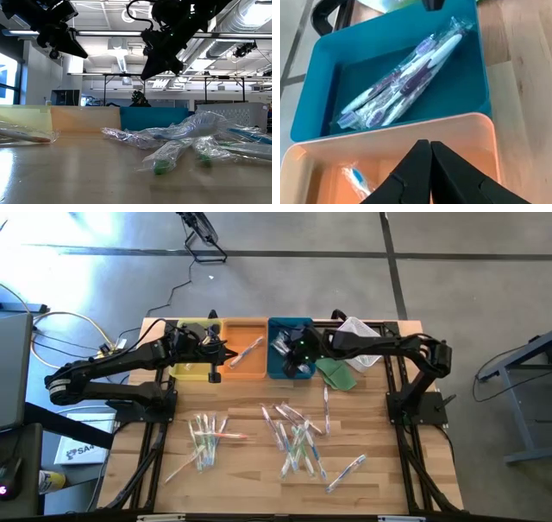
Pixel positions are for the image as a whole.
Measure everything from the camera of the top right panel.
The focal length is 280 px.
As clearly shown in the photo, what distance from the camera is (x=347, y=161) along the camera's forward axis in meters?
0.361

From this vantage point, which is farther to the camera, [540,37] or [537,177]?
[540,37]

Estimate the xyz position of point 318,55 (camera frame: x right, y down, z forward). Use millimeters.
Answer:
(-157, -74, 438)

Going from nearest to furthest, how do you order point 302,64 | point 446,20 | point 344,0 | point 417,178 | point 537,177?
point 417,178 < point 537,177 < point 446,20 < point 344,0 < point 302,64

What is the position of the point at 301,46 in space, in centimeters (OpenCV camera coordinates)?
(-100.4, -48.8, 238.3)

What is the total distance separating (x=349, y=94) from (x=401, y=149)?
160 millimetres

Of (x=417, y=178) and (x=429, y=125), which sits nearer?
(x=417, y=178)

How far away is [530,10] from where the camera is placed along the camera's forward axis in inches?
15.07

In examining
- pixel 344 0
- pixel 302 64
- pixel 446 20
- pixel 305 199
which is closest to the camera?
pixel 305 199

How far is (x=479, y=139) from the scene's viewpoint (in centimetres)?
29.0

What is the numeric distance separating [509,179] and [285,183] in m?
0.264

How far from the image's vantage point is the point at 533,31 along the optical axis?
0.364 meters

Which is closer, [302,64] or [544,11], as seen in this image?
[544,11]

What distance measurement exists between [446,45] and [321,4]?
1.035ft

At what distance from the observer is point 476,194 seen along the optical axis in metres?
0.065

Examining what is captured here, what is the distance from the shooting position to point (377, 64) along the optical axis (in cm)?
44.6

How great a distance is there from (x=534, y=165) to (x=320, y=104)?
304 millimetres

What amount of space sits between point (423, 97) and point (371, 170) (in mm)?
119

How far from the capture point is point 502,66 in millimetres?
356

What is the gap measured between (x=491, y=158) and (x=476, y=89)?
9.4cm

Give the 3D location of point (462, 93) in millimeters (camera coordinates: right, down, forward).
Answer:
(59, -10, 357)

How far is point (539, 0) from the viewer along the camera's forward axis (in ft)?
1.264

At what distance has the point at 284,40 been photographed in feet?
8.443
